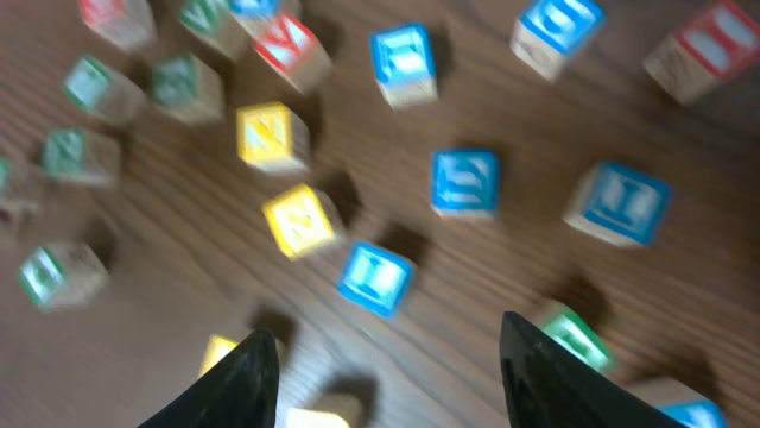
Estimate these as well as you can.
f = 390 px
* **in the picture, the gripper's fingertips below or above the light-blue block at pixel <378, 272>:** Below.
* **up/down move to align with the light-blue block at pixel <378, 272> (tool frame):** Down by 4.0 cm.
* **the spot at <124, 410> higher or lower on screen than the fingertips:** Lower.
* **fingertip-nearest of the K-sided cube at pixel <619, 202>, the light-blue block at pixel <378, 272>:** The light-blue block.
